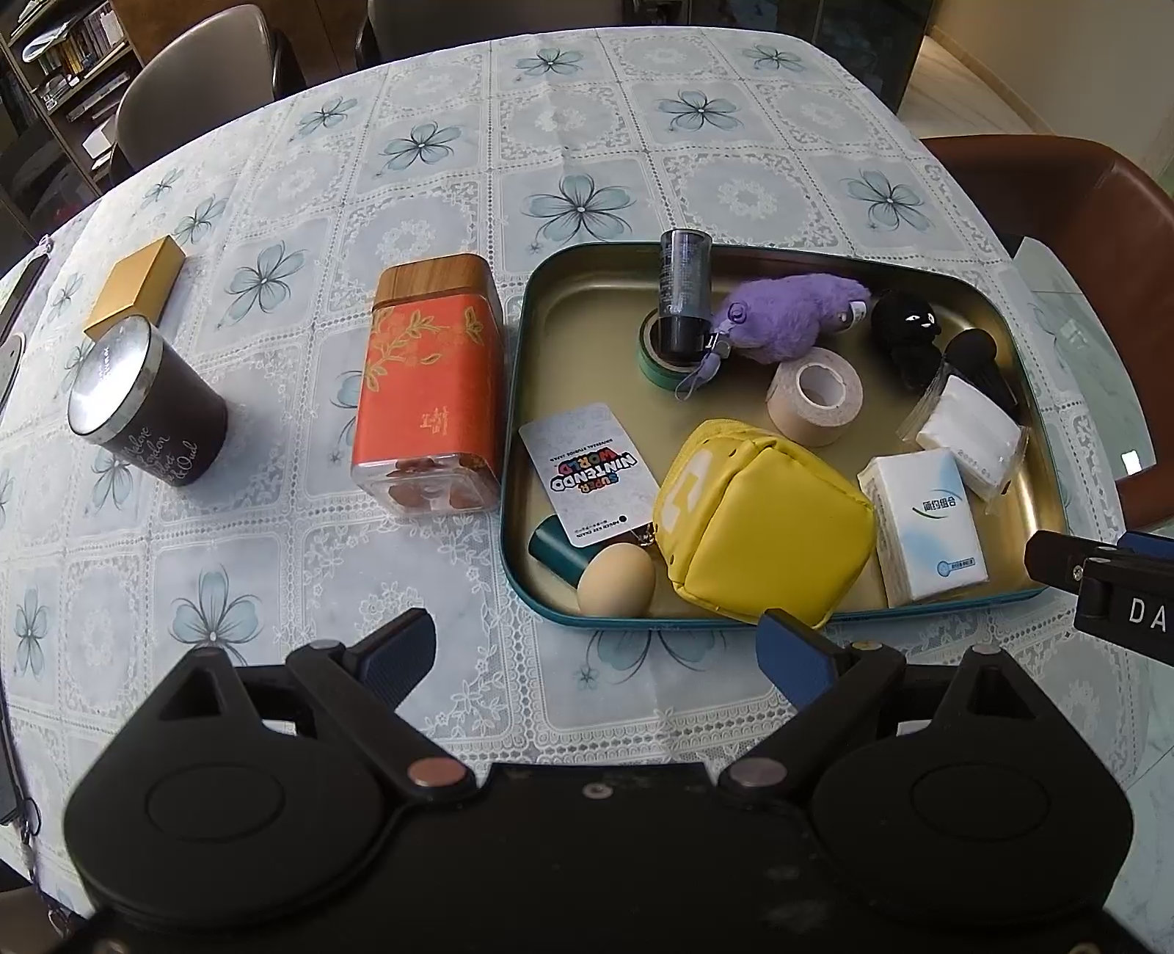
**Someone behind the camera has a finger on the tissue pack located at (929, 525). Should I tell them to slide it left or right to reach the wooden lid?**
left

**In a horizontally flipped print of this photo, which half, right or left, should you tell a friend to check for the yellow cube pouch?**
left

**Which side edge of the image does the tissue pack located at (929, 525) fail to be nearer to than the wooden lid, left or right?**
left

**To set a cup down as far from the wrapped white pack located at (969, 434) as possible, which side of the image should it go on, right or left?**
left

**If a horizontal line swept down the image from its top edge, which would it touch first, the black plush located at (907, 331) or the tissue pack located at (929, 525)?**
the black plush

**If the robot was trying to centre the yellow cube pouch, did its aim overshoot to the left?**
yes

